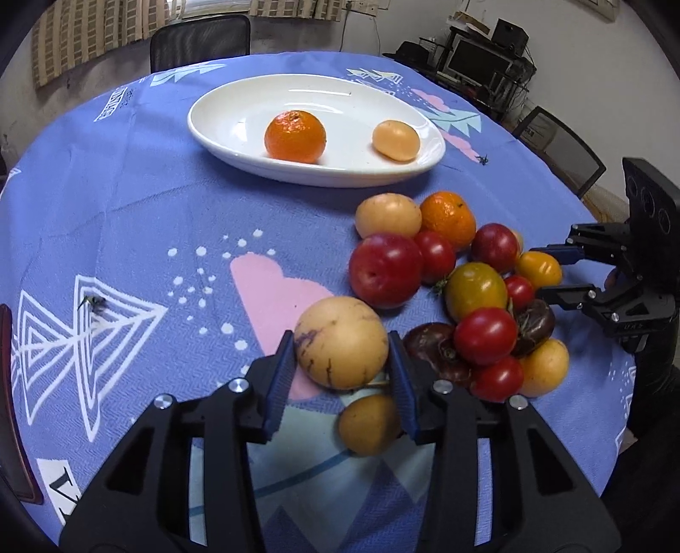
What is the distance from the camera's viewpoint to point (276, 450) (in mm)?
90

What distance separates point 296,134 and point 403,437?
0.633 feet

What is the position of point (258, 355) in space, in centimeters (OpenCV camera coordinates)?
(-3.9, 4.1, 11.5)

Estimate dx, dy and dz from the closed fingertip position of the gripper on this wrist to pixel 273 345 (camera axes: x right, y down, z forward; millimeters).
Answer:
(-32, 2, -10)

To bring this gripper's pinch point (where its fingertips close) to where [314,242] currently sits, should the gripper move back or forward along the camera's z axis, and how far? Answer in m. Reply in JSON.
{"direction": "forward", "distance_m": 0.032}

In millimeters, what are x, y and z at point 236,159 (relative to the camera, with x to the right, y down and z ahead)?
(-66, -71, 148)

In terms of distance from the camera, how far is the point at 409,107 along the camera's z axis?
27.2 cm

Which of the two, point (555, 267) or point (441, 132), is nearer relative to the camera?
point (555, 267)

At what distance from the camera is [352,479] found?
87mm

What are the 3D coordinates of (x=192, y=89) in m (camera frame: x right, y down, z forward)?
(-0.234, -0.286, 0.291)

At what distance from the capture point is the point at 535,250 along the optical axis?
17.8cm

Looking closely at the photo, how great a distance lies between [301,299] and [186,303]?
64mm

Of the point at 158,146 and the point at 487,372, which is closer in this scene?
the point at 487,372

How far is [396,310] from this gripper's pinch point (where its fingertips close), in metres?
0.037

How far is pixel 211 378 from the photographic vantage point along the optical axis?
10.3 cm

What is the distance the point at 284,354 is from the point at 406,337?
60 millimetres

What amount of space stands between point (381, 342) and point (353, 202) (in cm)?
11.8

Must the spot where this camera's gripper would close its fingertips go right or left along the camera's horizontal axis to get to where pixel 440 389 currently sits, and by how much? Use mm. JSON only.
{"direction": "right", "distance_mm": 33}

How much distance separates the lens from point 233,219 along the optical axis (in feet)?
0.523

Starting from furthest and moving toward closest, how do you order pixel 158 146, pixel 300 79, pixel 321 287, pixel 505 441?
1. pixel 300 79
2. pixel 158 146
3. pixel 321 287
4. pixel 505 441

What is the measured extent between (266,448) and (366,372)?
56mm

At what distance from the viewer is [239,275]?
0.455 ft

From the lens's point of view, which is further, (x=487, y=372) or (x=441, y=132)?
(x=441, y=132)

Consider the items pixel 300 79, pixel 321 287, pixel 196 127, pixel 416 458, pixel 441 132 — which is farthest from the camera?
pixel 441 132

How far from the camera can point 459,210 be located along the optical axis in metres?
0.160

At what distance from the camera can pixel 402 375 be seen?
0.086 meters

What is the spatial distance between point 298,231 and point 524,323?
5.80 inches
